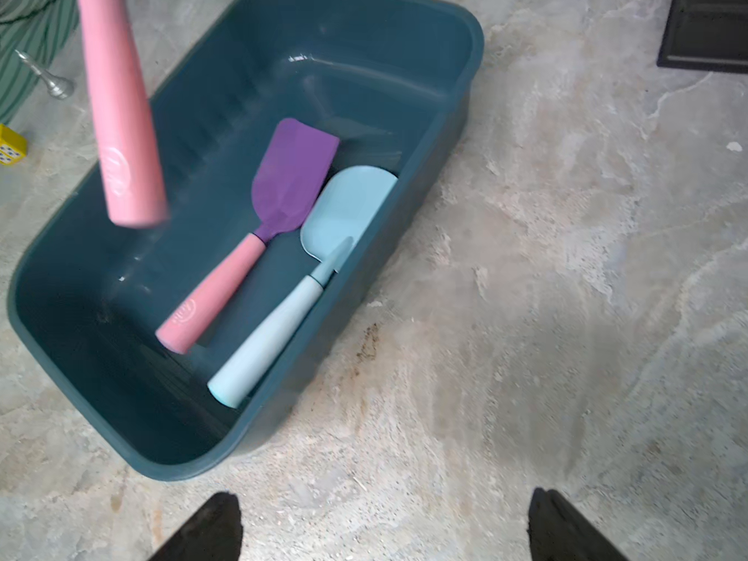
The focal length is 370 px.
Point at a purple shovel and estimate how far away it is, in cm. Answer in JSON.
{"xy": [298, 158], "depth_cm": 30.5}
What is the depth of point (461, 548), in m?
0.22
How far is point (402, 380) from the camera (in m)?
0.25
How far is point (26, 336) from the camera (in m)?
0.25
